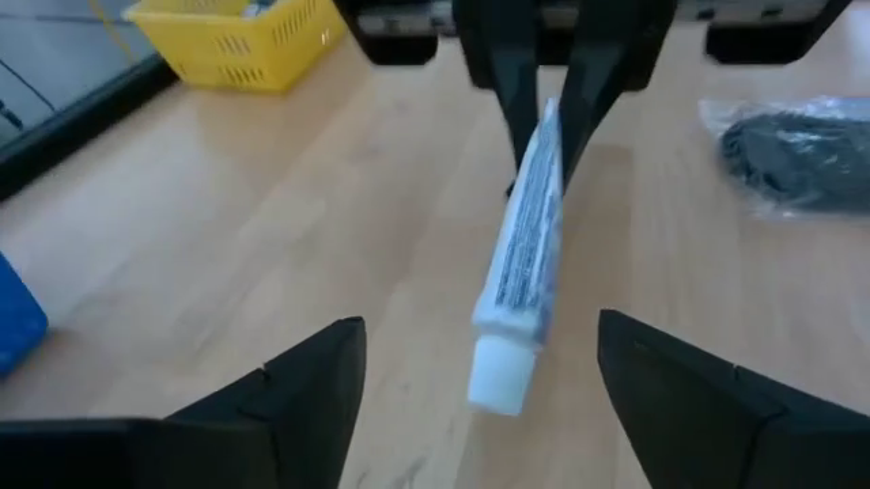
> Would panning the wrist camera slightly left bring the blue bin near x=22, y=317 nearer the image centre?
yes
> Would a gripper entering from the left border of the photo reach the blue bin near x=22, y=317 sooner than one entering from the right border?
yes
